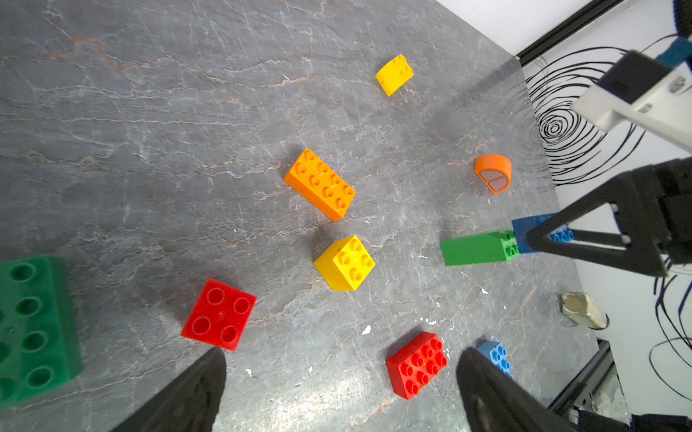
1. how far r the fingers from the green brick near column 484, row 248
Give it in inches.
Close to 9.7 in.
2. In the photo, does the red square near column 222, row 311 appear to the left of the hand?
Yes.
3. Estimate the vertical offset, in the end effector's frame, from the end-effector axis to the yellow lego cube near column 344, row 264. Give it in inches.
The gripper should go 1.2 in down.
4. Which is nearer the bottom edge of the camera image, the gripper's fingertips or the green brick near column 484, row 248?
The gripper's fingertips are closer to the bottom edge than the green brick near column 484, row 248.
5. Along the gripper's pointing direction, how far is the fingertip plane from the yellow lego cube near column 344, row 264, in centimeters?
9.5 cm forward.
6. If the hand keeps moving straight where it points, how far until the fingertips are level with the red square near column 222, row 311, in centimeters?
Approx. 4.3 cm.
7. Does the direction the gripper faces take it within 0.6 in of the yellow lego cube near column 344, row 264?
No.
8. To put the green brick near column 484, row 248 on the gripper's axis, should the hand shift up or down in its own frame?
Shift down.
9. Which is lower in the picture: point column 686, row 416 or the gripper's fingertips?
In the picture, point column 686, row 416 appears lower than the gripper's fingertips.
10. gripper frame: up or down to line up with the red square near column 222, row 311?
Go down.
